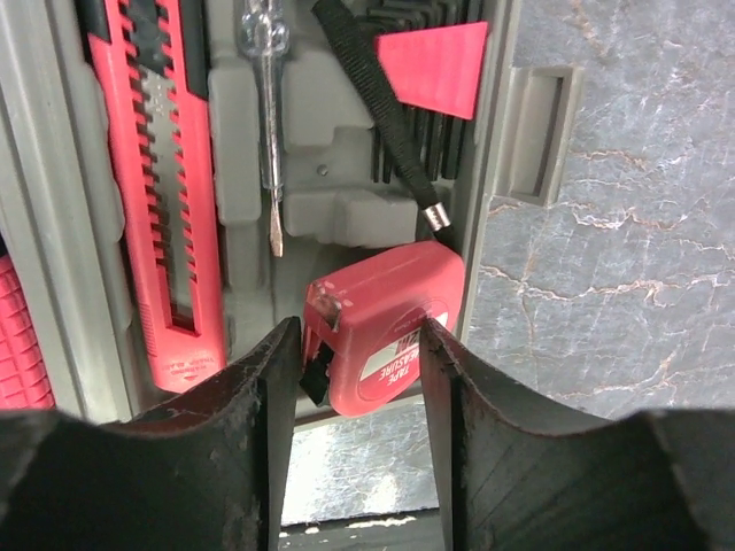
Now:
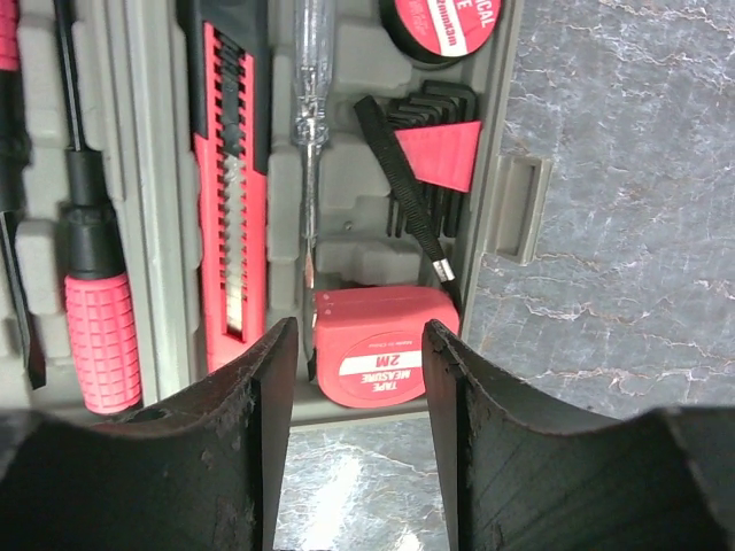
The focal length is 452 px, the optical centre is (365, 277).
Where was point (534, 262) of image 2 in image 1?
[584, 162]
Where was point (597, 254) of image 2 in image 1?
[645, 150]
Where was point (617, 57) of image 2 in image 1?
out of view
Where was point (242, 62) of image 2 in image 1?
out of view
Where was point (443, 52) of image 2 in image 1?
out of view
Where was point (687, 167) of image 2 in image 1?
out of view
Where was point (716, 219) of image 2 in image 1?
out of view
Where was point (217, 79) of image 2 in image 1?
out of view
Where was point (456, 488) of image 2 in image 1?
on the gripper
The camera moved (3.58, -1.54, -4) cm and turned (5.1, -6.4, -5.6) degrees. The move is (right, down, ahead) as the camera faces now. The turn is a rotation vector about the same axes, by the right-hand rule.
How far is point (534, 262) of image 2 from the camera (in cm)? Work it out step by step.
Match in image 1: (584, 162)
Lens distortion: small
With the camera's turn undone = (584, 162) rotated by (-5.1, 6.4, 5.6) degrees = (655, 223)
Parallax in x = 655 - 534 = 121 px
Pixels from centre = 655 - 365 = 290 px
Depth = (focal length * move right - pixels from centre * move ahead) / parallax = (452 * 3.58 - 290 * (-4)) / 121 = (1618.16 - (-1160)) / 121 = 2778.16 / 121 = 23.0 cm
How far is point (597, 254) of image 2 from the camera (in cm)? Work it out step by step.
Match in image 1: (645, 150)
Lens distortion: small
With the camera's turn undone = (645, 150) rotated by (-5.1, 6.4, 5.6) degrees = (724, 216)
Parallax in x = 724 - 597 = 127 px
Pixels from centre = 724 - 365 = 359 px
Depth = (focal length * move right - pixels from centre * move ahead) / parallax = (452 * 3.58 - 359 * (-4)) / 127 = (1618.16 - (-1436)) / 127 = 3054.16 / 127 = 24.0 cm
